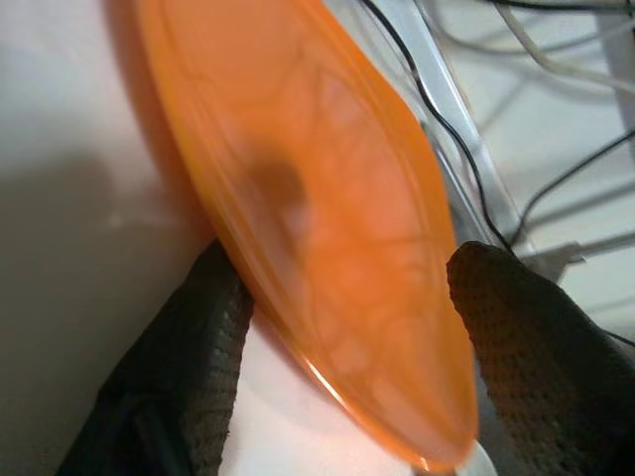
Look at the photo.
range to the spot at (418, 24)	15.6 inches
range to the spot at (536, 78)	16.3 inches
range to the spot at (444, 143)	16.3 inches
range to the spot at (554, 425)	2.4 inches
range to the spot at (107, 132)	3.4 inches
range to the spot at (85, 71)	3.4 inches
